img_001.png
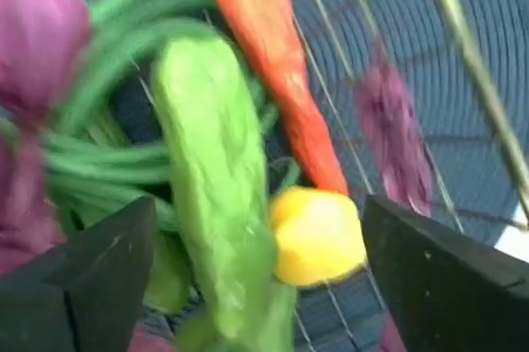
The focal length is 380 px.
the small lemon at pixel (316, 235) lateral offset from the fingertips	Right: 0.031 m
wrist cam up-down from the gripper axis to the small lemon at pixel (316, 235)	Down: 0.040 m
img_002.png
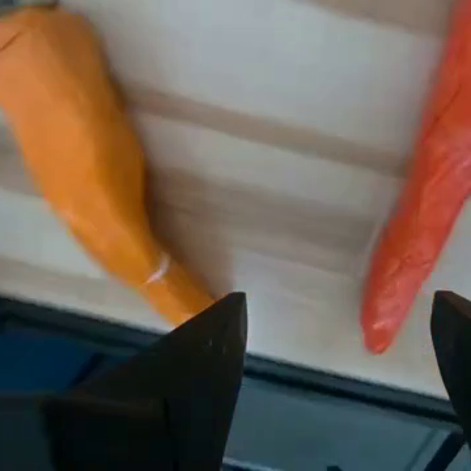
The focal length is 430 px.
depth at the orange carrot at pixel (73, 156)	0.123 m
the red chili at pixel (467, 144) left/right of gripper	Right
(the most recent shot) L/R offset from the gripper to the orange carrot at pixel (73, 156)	Left: 0.077 m
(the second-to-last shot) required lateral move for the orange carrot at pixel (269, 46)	Right
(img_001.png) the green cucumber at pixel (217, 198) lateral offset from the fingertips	Left: 0.012 m
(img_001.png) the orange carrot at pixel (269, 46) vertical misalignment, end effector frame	Up: 0.037 m
